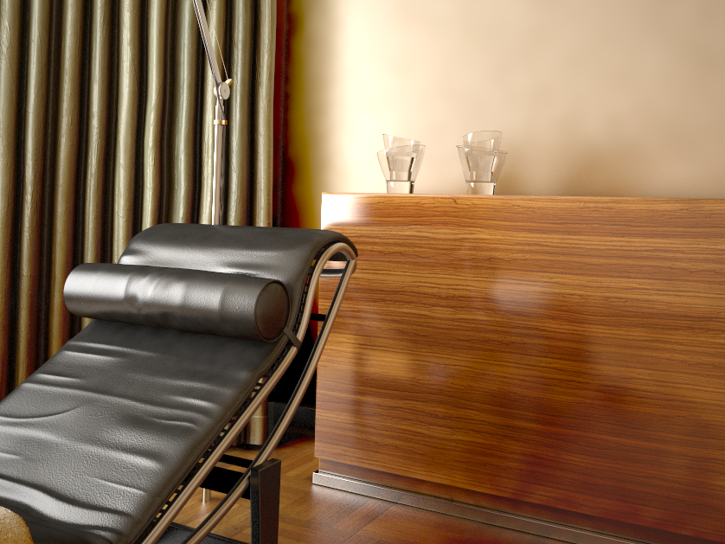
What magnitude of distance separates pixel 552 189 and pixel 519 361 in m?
0.65

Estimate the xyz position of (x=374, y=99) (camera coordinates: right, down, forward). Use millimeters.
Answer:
(43, -626, 2736)

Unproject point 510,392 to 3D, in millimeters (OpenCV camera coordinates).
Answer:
(400, 320, 2105)

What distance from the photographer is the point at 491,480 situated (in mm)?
2149

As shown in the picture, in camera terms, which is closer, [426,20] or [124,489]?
[124,489]

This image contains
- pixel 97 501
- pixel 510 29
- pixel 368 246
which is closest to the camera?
pixel 97 501

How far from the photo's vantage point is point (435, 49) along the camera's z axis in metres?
2.61

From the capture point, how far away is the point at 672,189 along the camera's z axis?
7.47 feet

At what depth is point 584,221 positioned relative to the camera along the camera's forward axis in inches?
77.8

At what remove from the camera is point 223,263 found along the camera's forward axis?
1.79 meters

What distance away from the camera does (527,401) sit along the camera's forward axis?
2085 millimetres

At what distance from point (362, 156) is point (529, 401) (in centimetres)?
112

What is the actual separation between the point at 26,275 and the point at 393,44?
1.48 metres

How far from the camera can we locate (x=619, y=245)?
1.94 meters

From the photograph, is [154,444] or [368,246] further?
[368,246]

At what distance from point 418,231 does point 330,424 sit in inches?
25.8

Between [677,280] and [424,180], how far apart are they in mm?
1018

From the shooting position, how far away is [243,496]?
1583mm

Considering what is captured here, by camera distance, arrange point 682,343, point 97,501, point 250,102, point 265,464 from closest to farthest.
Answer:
point 97,501
point 265,464
point 682,343
point 250,102

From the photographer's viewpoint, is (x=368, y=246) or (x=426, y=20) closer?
(x=368, y=246)

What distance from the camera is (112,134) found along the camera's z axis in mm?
2666

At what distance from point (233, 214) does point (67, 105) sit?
664 millimetres

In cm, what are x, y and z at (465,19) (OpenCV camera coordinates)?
(35, -87, 255)
